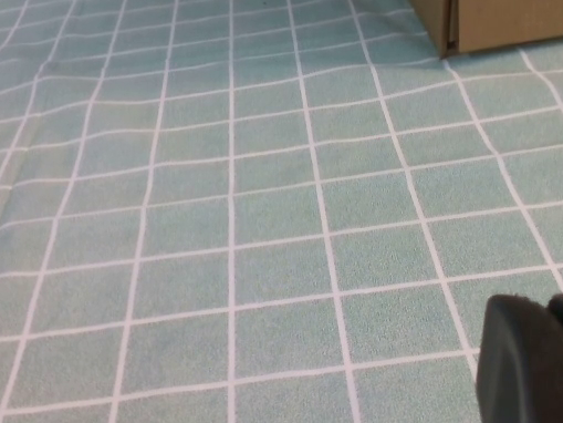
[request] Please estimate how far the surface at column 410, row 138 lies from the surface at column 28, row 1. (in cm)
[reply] 43.3 cm.
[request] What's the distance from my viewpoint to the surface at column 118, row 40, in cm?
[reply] 54.8 cm.
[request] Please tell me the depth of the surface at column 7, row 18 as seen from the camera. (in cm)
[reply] 61.7 cm.
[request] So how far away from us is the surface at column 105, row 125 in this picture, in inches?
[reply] 17.7 in.
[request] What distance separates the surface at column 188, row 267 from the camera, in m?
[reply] 0.335 m.
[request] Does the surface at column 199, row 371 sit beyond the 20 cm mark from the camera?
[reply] Yes.
